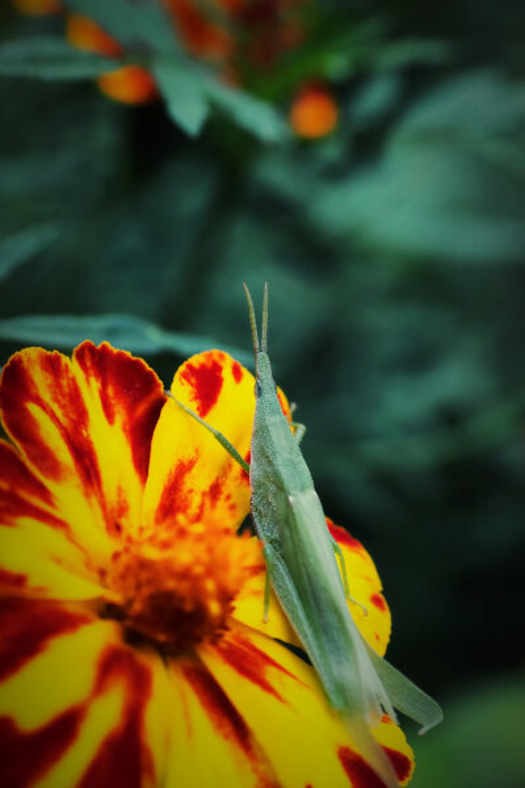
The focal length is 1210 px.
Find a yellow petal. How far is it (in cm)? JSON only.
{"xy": [364, 591], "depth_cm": 10.1}
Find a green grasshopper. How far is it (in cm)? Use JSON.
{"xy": [315, 573], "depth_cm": 9.6}
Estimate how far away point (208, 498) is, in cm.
9.8
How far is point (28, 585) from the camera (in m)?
0.087
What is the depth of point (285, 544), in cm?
9.7
